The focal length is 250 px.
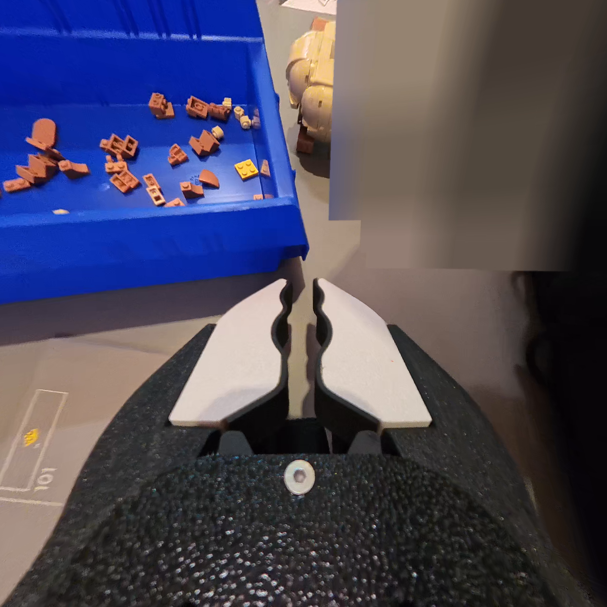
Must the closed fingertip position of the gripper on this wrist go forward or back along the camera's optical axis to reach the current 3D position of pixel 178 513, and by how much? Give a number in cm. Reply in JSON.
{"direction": "back", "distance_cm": 9.9}

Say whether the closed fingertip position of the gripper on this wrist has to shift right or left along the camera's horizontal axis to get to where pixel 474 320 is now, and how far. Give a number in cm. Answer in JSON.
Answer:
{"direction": "right", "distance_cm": 15.0}

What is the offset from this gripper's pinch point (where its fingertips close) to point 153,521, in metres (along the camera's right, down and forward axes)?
(-0.025, 0.048, -0.100)

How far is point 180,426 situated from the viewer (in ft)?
0.202

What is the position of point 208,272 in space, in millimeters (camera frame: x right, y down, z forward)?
(-69, -22, 183)

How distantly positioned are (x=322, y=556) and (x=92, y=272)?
7.04 inches

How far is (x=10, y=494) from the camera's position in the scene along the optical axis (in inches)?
5.83

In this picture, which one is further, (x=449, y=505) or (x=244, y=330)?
(x=244, y=330)

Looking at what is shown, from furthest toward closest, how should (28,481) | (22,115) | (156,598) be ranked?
(22,115), (28,481), (156,598)

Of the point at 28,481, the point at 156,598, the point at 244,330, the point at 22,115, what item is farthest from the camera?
the point at 22,115

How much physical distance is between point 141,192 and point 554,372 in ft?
1.254

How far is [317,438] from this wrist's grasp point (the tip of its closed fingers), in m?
0.110

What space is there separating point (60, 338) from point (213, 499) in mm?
201

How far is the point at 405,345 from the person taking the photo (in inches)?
3.37

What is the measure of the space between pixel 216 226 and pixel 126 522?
11.0 centimetres

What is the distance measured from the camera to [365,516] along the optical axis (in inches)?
1.73

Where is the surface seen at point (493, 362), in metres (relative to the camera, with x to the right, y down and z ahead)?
(0.159, 0.049, 0.213)

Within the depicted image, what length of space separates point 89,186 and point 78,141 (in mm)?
49

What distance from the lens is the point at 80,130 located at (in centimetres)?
22.5

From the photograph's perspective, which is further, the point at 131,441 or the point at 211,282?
the point at 211,282

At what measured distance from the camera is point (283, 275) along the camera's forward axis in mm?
213

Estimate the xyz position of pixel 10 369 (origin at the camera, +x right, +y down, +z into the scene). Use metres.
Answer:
(-0.193, 0.043, 0.168)

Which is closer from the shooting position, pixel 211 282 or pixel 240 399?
pixel 240 399

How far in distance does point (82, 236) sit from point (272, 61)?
1.000 ft

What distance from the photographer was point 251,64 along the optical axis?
0.210 meters

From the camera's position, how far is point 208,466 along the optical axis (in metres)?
0.050

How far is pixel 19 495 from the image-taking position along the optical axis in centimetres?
14.8
